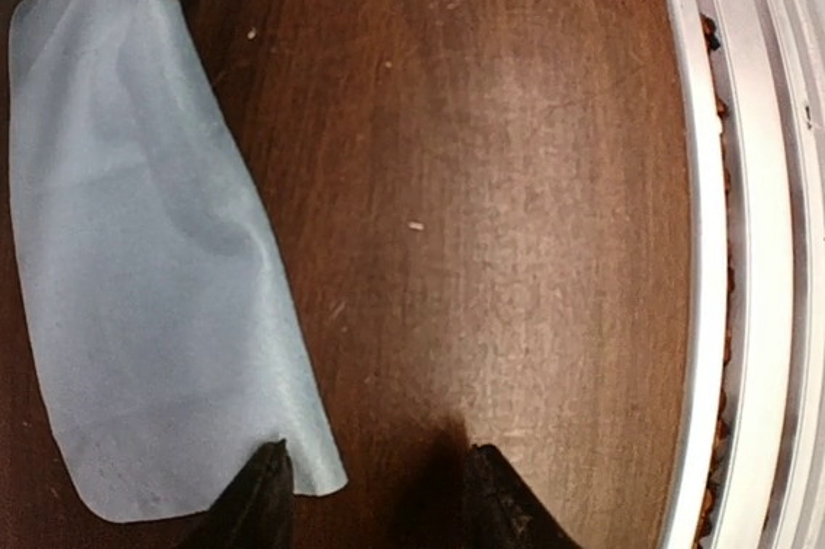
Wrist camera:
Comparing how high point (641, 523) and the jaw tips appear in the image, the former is lower.
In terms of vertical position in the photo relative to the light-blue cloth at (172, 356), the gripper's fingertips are further down.
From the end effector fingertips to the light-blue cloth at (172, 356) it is 0.052 m.
